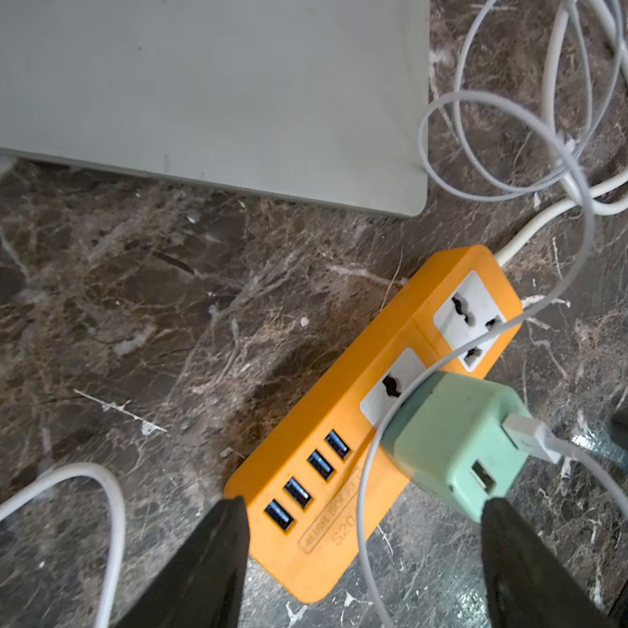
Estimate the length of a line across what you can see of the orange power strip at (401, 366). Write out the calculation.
Real size ≈ 15.7 cm
Opposite edges: (259, 563), (487, 249)
Size in pixels = √((487 - 259)² + (563 - 249)²) = 388 px
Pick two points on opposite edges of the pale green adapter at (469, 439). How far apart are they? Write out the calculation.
Real size ≈ 4.8 cm
Opposite edges: (406, 401), (520, 470)
Size in pixels = √((520 - 406)² + (470 - 401)²) = 133 px
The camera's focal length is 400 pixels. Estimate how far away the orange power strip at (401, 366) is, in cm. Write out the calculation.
Depth = focal length · real size / size in pixels = 400 · 15.7 / 388 = 16.2 cm
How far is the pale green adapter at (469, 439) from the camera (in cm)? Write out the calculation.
Depth = focal length · real size / size in pixels = 400 · 4.8 / 133 = 14.4 cm
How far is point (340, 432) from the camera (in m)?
0.157
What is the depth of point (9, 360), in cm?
13.6
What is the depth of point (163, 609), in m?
0.062
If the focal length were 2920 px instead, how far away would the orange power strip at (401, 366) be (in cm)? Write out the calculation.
Depth = focal length · real size / size in pixels = 2920 · 15.7 / 388 = 118.2 cm
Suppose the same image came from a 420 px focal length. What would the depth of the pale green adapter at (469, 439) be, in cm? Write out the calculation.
Depth = focal length · real size / size in pixels = 420 · 4.8 / 133 = 15.2 cm
